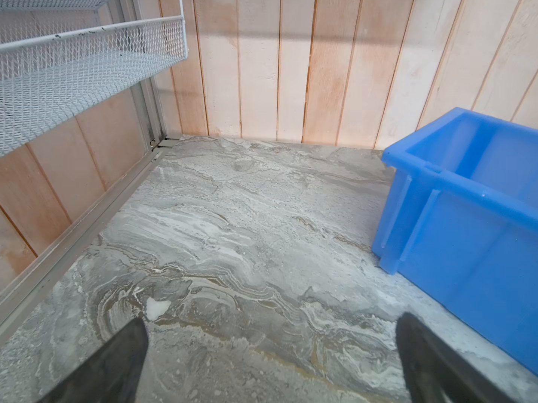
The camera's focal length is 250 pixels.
Q: in the gripper frame, how should the end effector translate to align with the rack located at <0, 92>?
(A) left by 5.7 inches, up by 2.7 inches (B) right by 5.7 inches, up by 2.7 inches (C) right by 5.7 inches, down by 2.7 inches (D) left by 5.7 inches, down by 2.7 inches
Answer: A
how far is the rack located at <0, 92> in front of gripper along the direction its pointing
(A) 3.2 inches (B) 5.4 inches (C) 9.0 inches
Answer: A
How far are the gripper fingertips from the blue bin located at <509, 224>?
(A) 3.3 inches (B) 24.5 inches (C) 12.5 inches (D) 6.4 inches
Answer: D
